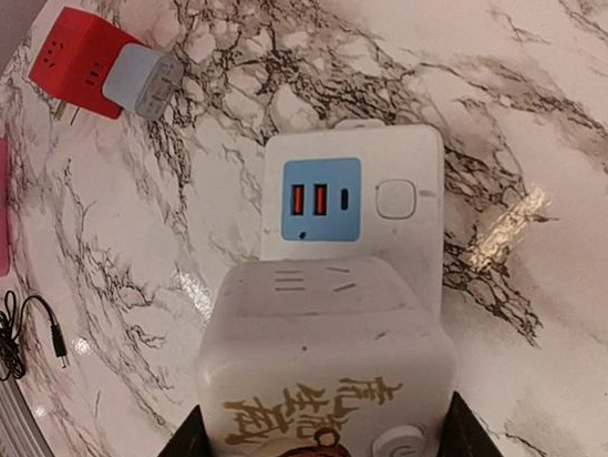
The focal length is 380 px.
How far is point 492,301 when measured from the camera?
156mm

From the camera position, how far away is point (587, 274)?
0.140 m

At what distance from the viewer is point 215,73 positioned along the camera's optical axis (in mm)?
219

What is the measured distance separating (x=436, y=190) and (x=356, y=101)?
71 mm

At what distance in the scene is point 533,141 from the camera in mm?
153

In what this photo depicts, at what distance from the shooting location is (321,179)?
0.158m

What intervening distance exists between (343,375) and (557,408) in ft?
0.472

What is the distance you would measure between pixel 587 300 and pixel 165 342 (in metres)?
0.233

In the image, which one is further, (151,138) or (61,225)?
(61,225)

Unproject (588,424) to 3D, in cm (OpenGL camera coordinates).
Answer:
(13.7, -9.5, -13.2)

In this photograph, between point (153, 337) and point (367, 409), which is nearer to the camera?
point (367, 409)

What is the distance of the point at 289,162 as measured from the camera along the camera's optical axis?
16.3 centimetres

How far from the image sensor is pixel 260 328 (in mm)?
76

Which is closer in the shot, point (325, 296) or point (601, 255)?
point (325, 296)

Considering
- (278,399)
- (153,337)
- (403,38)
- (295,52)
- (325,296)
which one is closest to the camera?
(278,399)

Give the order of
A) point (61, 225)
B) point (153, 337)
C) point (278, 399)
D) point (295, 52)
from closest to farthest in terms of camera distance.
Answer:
1. point (278, 399)
2. point (295, 52)
3. point (153, 337)
4. point (61, 225)

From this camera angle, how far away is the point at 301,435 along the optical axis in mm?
72

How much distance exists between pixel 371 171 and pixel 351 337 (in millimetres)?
91

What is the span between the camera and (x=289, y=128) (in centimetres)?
19.8

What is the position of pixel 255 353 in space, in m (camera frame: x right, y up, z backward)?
(-0.009, -0.024, -0.069)

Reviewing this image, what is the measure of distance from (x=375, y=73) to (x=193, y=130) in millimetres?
113

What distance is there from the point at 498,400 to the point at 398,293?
11.0 centimetres

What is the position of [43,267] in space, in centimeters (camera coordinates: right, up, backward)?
(-22.4, -3.3, -27.6)
